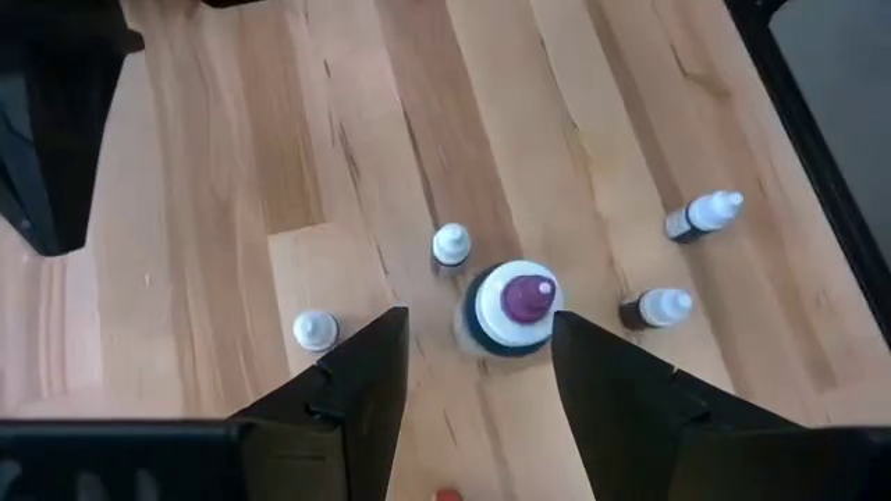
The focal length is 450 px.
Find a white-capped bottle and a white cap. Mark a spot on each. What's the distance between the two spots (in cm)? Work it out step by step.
White-capped bottle: pixel (710, 213), depth ≈ 21.9 cm
White cap: pixel (316, 329), depth ≈ 19.0 cm
Difference in the image plane ≈ 19.1 cm
Depth difference = 21.9 − 19.0 = 2.9 cm
Distance = √(difference in the image plane² + depth difference²) = √(19.1² + 2.9²) = 19.3 cm
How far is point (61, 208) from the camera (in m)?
0.147
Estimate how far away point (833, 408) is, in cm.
23.4
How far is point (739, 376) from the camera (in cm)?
23.5
